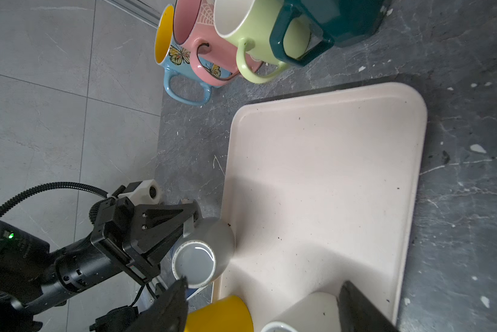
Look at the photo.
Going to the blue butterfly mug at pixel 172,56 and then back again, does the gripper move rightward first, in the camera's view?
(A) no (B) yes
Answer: A
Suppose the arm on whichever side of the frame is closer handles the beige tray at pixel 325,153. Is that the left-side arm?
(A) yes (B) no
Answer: B
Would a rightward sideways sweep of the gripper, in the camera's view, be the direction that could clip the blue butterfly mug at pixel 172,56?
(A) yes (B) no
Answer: B
